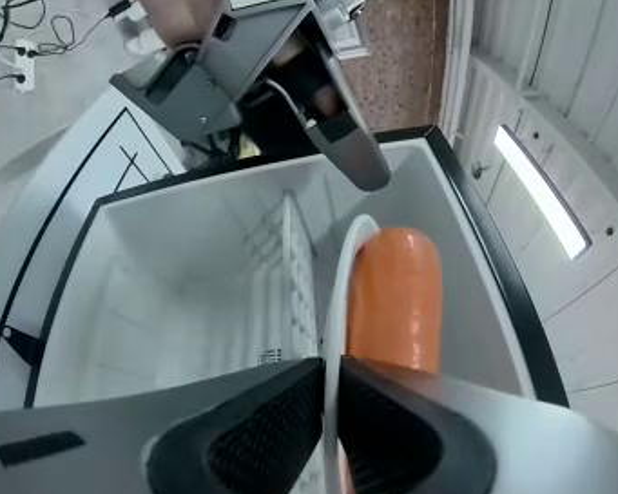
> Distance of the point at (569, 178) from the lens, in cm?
Roughly 149.8 centimetres
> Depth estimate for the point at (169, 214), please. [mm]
Roughly 326 millimetres
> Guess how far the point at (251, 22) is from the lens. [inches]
Roughly 3.9 inches
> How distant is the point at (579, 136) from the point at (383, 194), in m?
Roughly 2.055 metres
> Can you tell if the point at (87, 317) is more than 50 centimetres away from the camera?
Nope
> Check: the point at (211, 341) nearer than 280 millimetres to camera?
Nope
